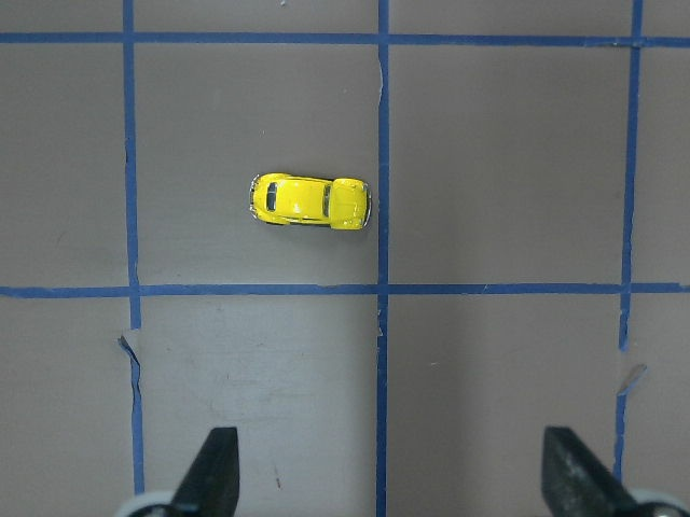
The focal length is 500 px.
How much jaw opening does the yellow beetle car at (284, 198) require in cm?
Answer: Approximately 4.2 centimeters
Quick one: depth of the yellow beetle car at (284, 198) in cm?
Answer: Approximately 45.2 centimeters
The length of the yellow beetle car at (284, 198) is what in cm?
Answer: Approximately 11.2 centimeters
